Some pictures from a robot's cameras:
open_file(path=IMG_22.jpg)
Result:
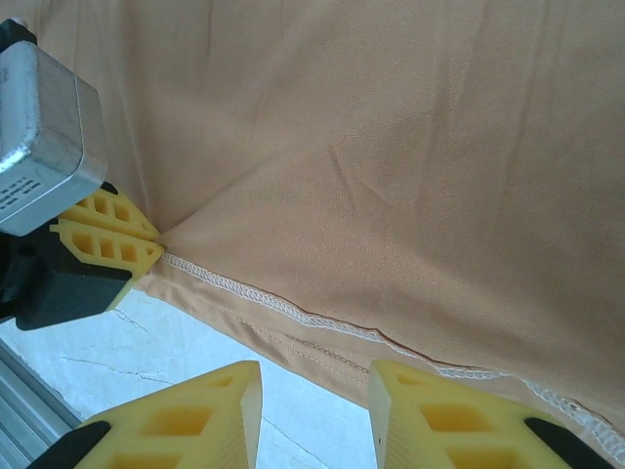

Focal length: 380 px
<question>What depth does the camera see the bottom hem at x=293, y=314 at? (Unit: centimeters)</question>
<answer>17.7</answer>
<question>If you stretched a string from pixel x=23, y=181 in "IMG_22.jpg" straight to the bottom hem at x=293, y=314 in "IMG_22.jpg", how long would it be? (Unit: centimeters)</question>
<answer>11.4</answer>
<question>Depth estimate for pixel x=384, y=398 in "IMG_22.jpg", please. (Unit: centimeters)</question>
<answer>7.4</answer>
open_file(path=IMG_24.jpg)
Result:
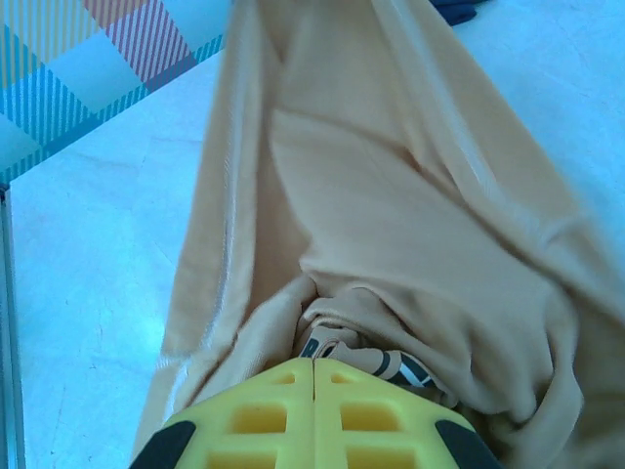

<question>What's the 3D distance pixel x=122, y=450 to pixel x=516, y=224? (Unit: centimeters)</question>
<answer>31.1</answer>
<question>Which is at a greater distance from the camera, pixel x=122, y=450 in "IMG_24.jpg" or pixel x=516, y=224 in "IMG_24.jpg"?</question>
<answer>pixel x=122, y=450 in "IMG_24.jpg"</answer>
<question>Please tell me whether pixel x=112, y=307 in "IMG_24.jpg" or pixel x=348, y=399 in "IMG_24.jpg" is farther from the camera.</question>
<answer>pixel x=112, y=307 in "IMG_24.jpg"</answer>
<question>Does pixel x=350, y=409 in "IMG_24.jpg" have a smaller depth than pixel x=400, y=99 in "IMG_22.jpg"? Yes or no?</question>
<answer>Yes.</answer>
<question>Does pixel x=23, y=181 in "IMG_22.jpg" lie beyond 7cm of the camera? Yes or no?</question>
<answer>Yes.</answer>
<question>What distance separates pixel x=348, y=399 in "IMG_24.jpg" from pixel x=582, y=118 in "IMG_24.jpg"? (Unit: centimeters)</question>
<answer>35.6</answer>
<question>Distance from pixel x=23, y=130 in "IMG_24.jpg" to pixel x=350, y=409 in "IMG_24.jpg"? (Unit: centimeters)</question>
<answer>63.9</answer>
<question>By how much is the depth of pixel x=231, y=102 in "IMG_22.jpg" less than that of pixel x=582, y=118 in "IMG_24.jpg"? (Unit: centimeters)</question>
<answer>13.5</answer>
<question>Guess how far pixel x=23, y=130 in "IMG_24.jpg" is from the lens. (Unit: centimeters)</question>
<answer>53.1</answer>
